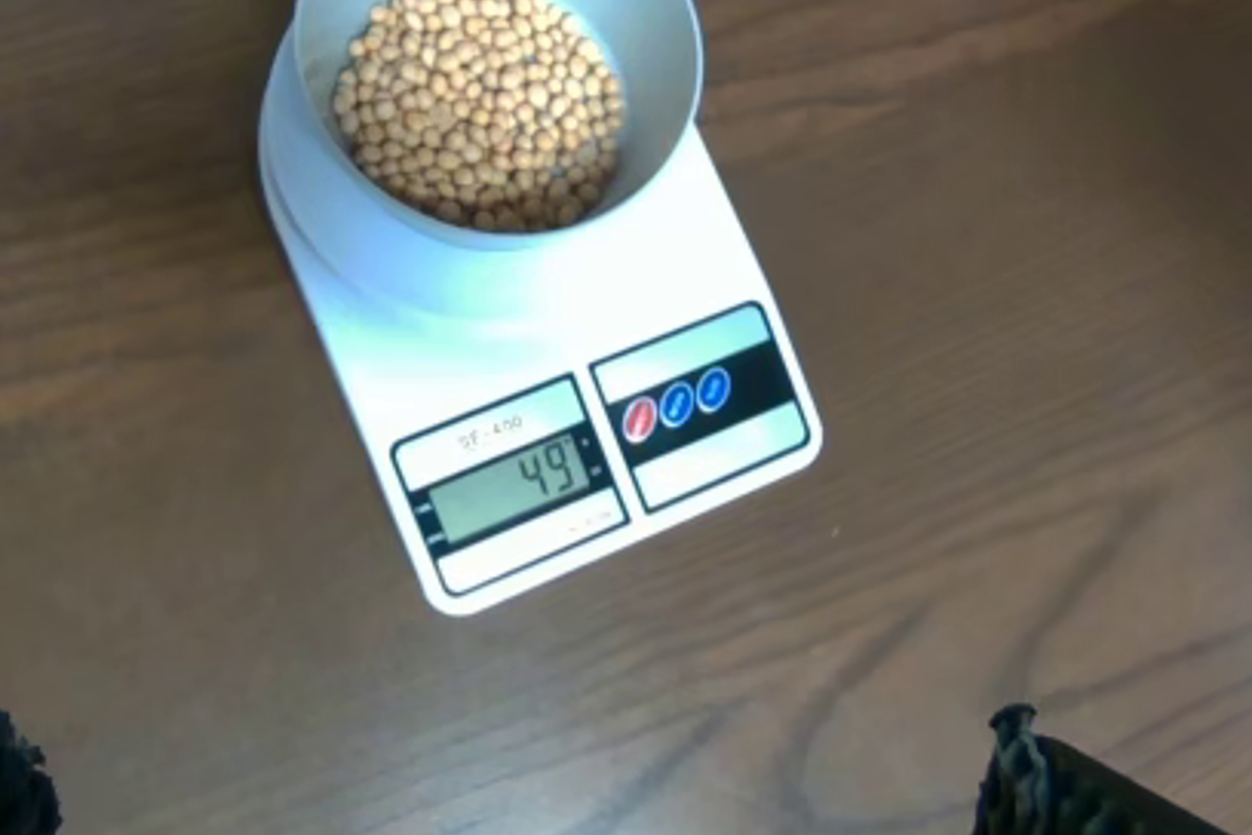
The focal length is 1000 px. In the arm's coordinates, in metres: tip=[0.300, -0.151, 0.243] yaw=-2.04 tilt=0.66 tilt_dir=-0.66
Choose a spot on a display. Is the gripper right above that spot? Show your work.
Display: at (535, 477)
Where the gripper would land: (408, 674)
Gap right in the picture: about 0.041 m
Gap up in the picture: about 0.066 m
Picture right, in the arm's axes = (cos(yaw), sin(yaw)) = (cos(-2.04), sin(-2.04)) = (-0.452, -0.892)
Picture up, in the arm's axes = (-sin(yaw), cos(yaw)) = (0.892, -0.452)
Move = gap right * picture right + gap up * picture up = 0.041 * (-0.452, -0.892) + 0.066 * (0.892, -0.452) = (0.040, -0.066) m
Goal = tip + move = (0.300, -0.151) + (0.040, -0.066) = (0.340, -0.217) m
Distance to move = sqrt(0.040^2 + (-0.066)^2) = 0.077 m
Lined up (within 0.02 m)? 0.077 >= 0.02, so no
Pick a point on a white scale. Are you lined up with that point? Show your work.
White scale: at (569, 376)
Where the gripper would land: (408, 674)
Gap right in the picture: about 0.050 m
Gap up in the picture: about 0.100 m
Picture right, in the arm's axes = (cos(yaw), sin(yaw)) = (cos(-2.04), sin(-2.04)) = (-0.452, -0.892)
Picture up, in the arm's axes = (-sin(yaw), cos(yaw)) = (0.892, -0.452)
Move = gap right * picture right + gap up * picture up = 0.050 * (-0.452, -0.892) + 0.100 * (0.892, -0.452) = (0.067, -0.090) m
Goal = tip + move = (0.300, -0.151) + (0.067, -0.090) = (0.367, -0.241) m
Distance to move = sqrt(0.067^2 + (-0.090)^2) = 0.112 m
Lined up (within 0.02 m)? 0.112 >= 0.02, so no
